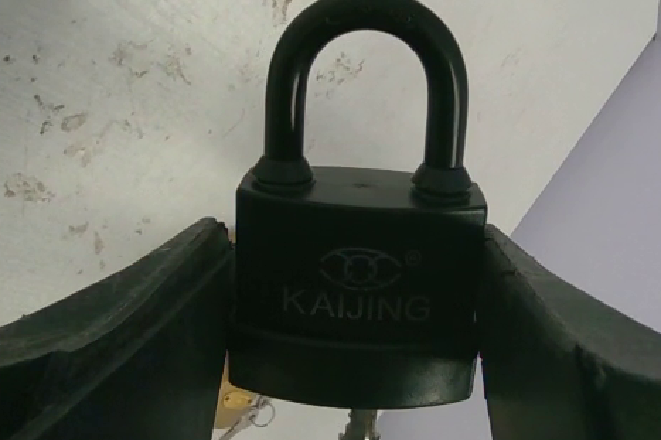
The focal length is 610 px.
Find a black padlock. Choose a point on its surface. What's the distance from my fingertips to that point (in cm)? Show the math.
Where the fingertips would meet: pixel (350, 233), depth ≈ 14.9 cm
Black padlock: pixel (360, 239), depth ≈ 12.1 cm
Ahead = object depth − fingertip depth = 12.1 − 14.9 = -2.8 cm
Right of the fingertips ≈ 0.3 cm
Down from the fingertips ≈ -0.2 cm
Distance = √(ahead² + right² + down²) = √((-2.8)² + 0.3² + (-0.2)²) = 2.8 cm
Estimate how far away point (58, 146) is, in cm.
24.0
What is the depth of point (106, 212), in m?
0.28
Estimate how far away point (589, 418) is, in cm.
6.1
